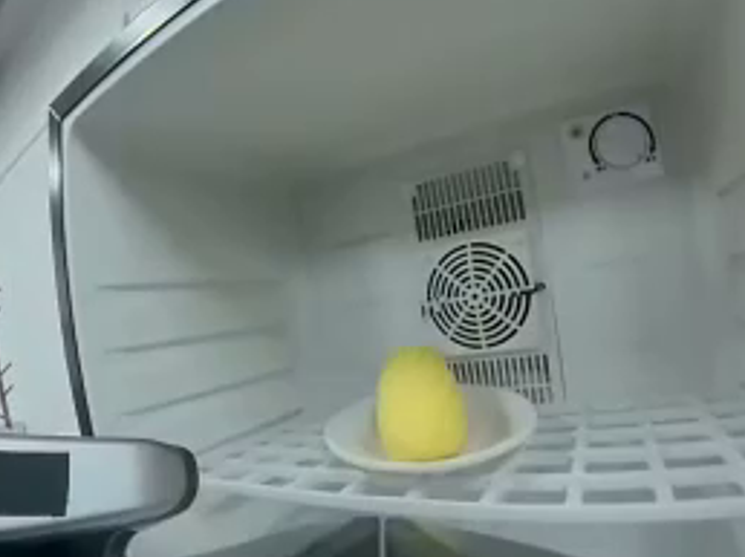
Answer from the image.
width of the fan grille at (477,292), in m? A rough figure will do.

0.08

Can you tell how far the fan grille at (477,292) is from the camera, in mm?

322

